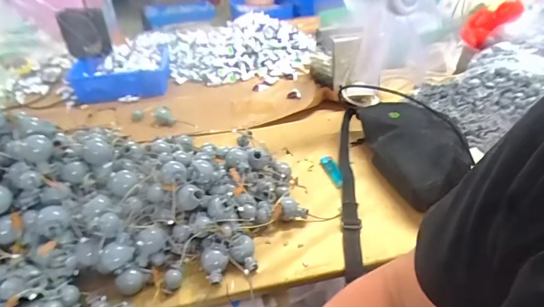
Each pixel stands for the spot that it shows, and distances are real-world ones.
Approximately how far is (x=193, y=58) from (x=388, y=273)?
87.5 cm

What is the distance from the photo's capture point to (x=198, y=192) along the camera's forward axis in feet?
1.659

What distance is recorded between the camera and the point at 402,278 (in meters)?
0.349

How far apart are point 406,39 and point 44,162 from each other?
0.878 m

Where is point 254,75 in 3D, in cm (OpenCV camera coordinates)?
(-4.8, -21.6, 104.3)

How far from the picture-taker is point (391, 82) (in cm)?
96.6

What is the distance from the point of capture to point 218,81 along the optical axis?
1.013 meters

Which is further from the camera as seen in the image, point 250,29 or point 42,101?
point 250,29

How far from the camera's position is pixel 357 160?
699 mm

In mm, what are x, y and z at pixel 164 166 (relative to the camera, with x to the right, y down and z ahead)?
(-151, 19, 526)

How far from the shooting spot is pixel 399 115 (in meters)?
0.719

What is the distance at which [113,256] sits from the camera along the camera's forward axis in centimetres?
46.4

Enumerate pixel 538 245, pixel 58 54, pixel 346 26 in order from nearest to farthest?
pixel 538 245 < pixel 346 26 < pixel 58 54

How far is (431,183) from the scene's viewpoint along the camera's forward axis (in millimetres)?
560

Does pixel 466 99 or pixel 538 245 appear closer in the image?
pixel 538 245

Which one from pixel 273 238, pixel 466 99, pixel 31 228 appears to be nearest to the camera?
pixel 31 228

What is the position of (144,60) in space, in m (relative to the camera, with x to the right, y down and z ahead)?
(-0.339, -0.248, 0.999)

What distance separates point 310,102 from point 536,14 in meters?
0.679

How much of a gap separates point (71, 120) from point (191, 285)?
0.565m

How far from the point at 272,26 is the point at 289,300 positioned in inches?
33.78

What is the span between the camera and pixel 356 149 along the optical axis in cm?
72.3

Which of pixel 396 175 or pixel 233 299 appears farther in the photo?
pixel 396 175

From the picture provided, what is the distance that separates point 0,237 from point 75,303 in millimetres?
122
